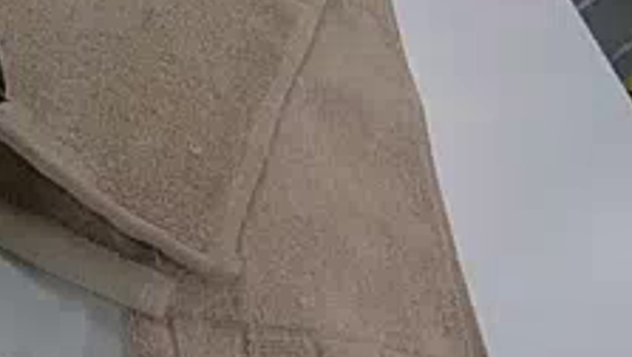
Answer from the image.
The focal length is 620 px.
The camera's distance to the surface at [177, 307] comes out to 8.8in.
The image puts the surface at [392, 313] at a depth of 10.6in.
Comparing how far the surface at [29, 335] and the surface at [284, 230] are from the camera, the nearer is the surface at [29, 335].
